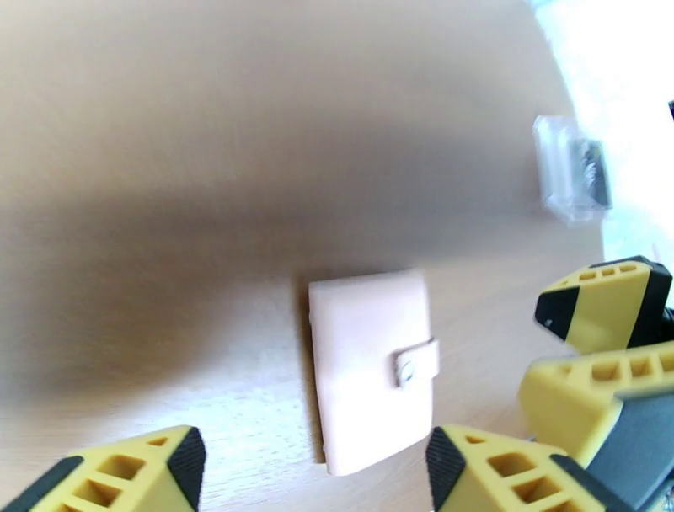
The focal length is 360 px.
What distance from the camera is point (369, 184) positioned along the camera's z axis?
0.659ft

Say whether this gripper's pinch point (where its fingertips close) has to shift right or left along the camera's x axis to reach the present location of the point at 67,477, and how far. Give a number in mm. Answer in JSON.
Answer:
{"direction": "left", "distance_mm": 60}

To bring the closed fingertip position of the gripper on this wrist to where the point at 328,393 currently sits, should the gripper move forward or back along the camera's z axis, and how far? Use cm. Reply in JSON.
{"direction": "forward", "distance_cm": 7.7}

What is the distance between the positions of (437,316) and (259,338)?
0.388ft

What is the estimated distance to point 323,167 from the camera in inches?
7.39

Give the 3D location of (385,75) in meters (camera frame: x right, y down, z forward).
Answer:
(0.045, -0.131, 0.215)

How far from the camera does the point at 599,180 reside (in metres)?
0.30

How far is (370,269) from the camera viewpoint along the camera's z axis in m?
0.20

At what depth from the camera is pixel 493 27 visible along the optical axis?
0.31 metres

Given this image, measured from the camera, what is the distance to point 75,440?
0.388 ft

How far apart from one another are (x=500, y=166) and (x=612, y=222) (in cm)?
38.8

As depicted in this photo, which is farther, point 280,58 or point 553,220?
point 553,220

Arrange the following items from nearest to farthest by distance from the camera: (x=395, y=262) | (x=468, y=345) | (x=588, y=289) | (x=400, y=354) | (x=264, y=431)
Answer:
(x=588, y=289) < (x=264, y=431) < (x=400, y=354) < (x=395, y=262) < (x=468, y=345)

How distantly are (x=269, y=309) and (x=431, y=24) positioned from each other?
0.28 m

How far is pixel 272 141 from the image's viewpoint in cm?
17.5

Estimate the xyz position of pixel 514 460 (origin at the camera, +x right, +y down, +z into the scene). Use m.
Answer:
(0.047, 0.047, 0.066)

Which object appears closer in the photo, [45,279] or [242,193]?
[45,279]

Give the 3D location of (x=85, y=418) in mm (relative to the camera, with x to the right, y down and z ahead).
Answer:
(-108, 69, 123)

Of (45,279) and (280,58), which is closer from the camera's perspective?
(45,279)

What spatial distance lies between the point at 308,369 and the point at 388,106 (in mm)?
169

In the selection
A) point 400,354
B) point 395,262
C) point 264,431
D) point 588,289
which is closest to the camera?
point 588,289

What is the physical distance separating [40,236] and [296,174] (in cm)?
13.3

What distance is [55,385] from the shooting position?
0.386 feet

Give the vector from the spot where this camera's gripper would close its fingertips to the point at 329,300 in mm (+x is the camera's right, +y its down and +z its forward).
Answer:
(2, -33, 77)

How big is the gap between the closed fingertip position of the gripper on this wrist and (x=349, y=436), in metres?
0.09

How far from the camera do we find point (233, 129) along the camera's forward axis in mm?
165

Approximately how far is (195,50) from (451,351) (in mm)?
245
